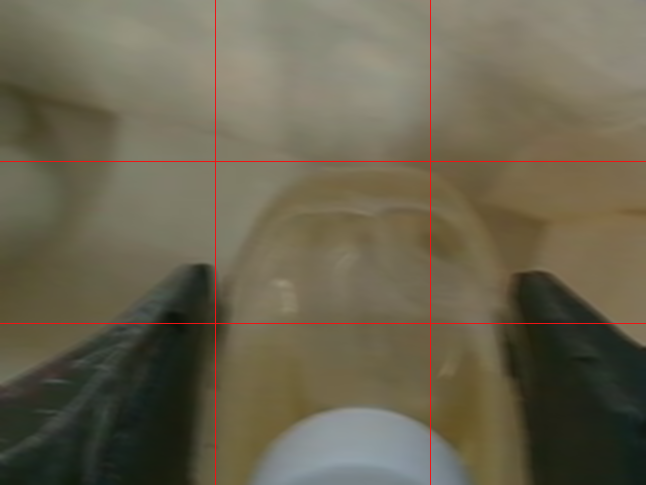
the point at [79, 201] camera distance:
33.2 cm
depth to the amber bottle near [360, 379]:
12.2 cm
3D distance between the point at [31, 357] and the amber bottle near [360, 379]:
23.8 cm
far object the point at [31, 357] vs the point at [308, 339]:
The point at [31, 357]
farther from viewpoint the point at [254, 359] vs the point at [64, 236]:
The point at [64, 236]
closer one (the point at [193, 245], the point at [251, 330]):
The point at [251, 330]
